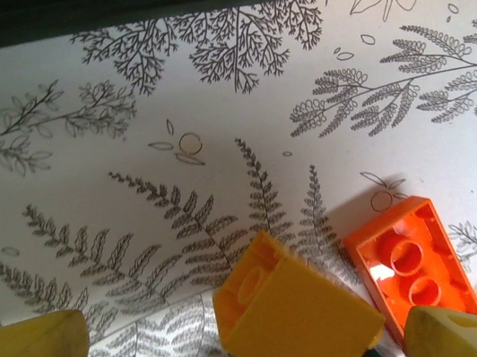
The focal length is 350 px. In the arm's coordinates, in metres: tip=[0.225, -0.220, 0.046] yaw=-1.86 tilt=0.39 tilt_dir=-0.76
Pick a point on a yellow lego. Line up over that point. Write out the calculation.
Yellow lego: pixel (296, 317)
Where the gripper would land: (245, 320)
Gap right in the image ≈ 0.014 m
Gap up in the image ≈ 0.000 m
Image right, in the arm's axes = (cos(yaw), sin(yaw)) = (cos(-1.86), sin(-1.86)) = (-0.285, -0.958)
Image up, in the arm's axes = (-sin(yaw), cos(yaw)) = (0.958, -0.285)
Move = gap right * image right + gap up * image up = 0.014 * (-0.285, -0.958) + 0.000 * (0.958, -0.285) = (-0.004, -0.013) m
Target = tip + move = (0.225, -0.220) + (-0.004, -0.013) = (0.221, -0.233) m
Distance to move = sqrt((-0.004)^2 + (-0.013)^2) = 0.014 m
Lined up before the move (within 0.02 m)? 0.014 < 0.02, so yes
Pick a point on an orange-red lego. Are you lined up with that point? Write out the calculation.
Orange-red lego: pixel (408, 263)
Where the gripper would land: (245, 320)
Gap right in the image ≈ 0.063 m
Gap up in the image ≈ 0.005 m
Image right, in the arm's axes = (cos(yaw), sin(yaw)) = (cos(-1.86), sin(-1.86)) = (-0.285, -0.958)
Image up, in the arm's axes = (-sin(yaw), cos(yaw)) = (0.958, -0.285)
Move = gap right * image right + gap up * image up = 0.063 * (-0.285, -0.958) + 0.005 * (0.958, -0.285) = (-0.013, -0.062) m
Target = tip + move = (0.225, -0.220) + (-0.013, -0.062) = (0.212, -0.282) m
Distance to move = sqrt((-0.013)^2 + (-0.062)^2) = 0.063 m
Lined up (within 0.02 m)? 0.063 >= 0.02, so no
